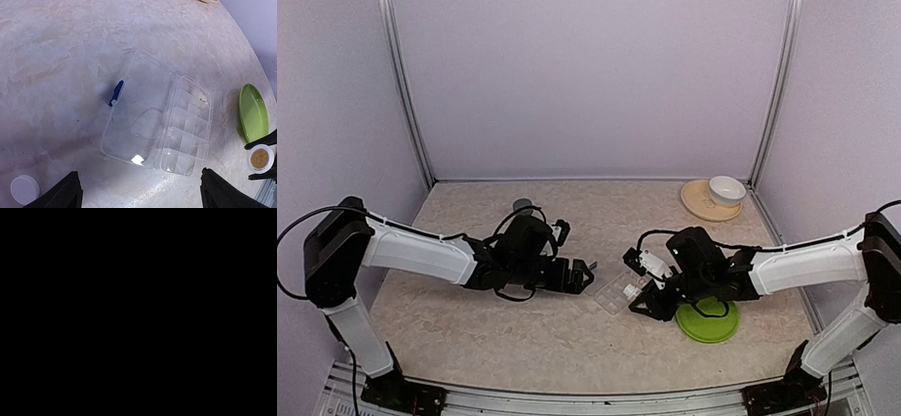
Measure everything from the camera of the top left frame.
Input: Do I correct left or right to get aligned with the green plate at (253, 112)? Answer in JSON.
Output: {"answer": "right"}
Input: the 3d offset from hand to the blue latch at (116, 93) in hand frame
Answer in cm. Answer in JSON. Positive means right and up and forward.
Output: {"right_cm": -2.6, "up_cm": 2.5, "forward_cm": 9.3}
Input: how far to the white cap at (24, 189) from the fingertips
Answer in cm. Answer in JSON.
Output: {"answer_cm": 11.0}
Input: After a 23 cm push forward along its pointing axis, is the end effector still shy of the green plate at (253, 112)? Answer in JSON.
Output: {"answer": false}
